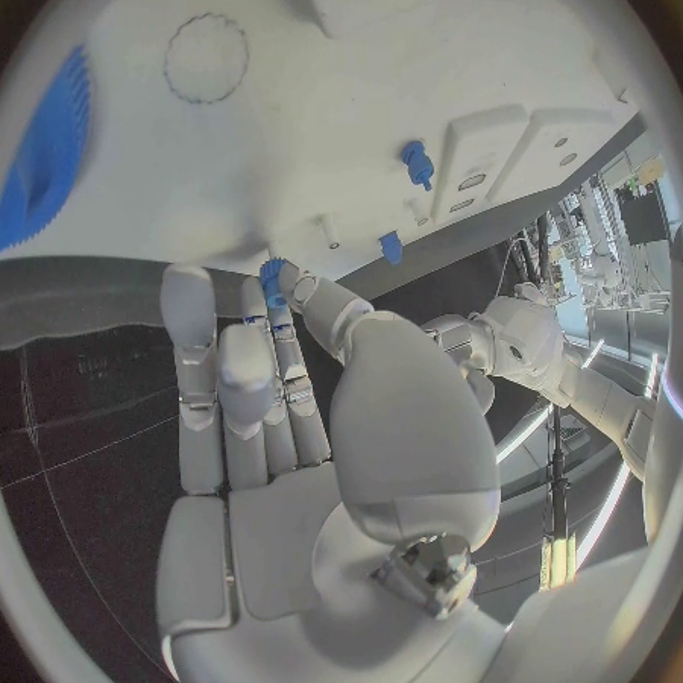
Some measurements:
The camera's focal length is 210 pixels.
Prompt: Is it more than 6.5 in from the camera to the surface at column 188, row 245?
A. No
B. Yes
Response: A

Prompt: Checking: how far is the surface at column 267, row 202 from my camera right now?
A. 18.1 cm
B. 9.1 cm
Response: B

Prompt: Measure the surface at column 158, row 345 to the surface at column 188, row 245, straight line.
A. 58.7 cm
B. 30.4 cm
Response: A

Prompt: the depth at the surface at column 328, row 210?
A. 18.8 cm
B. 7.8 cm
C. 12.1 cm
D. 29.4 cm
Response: C

